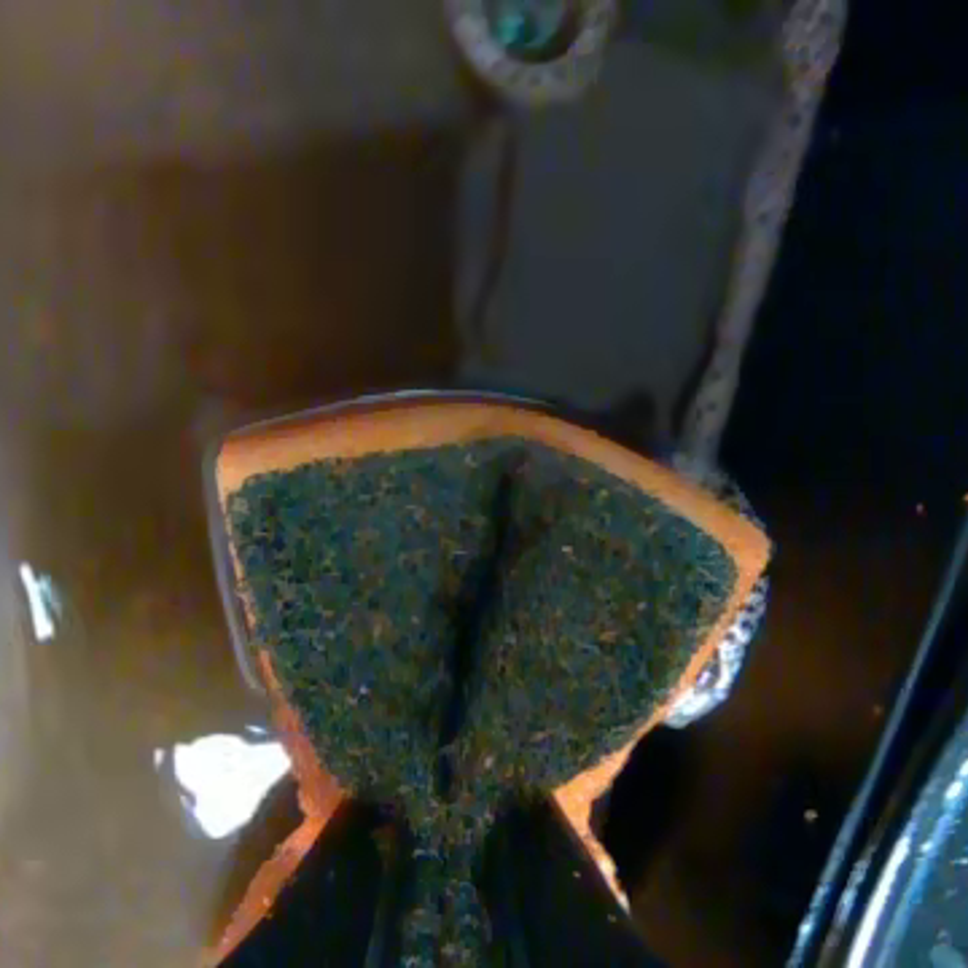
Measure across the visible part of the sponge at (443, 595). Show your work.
True size ≈ 4.3 cm
Edges: (317, 821), (544, 415)
Apparent size = sqrt((544 - 317)^2 + (821 - 415)^2) = 465 px
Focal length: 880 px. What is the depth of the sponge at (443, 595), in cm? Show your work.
Distance from the camera = focal length * true size / apparent size = 880 * 4.3 / 465 = 8.1 cm
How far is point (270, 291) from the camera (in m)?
0.095
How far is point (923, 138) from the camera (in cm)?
8.4
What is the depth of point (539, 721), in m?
0.078
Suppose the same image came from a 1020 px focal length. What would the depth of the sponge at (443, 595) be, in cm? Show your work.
Distance from the camera = focal length * true size / apparent size = 1020 * 4.3 / 465 = 9.4 cm
